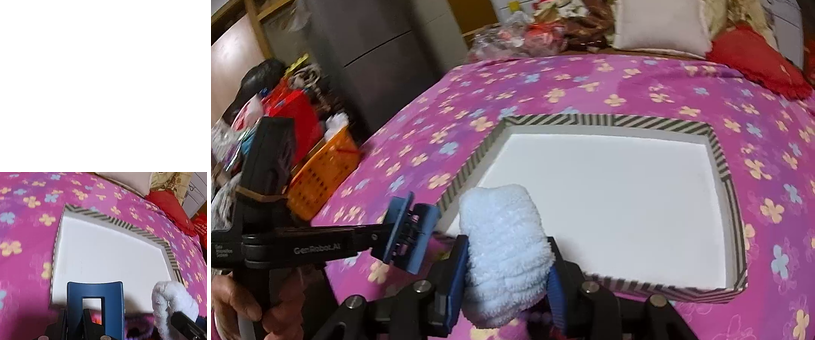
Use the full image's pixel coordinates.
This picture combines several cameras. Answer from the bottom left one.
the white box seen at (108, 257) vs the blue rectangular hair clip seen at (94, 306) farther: white box
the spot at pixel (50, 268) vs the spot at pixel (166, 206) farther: spot at pixel (166, 206)
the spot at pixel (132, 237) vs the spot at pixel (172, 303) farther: spot at pixel (132, 237)
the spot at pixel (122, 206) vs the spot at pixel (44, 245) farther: spot at pixel (122, 206)
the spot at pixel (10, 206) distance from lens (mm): 261
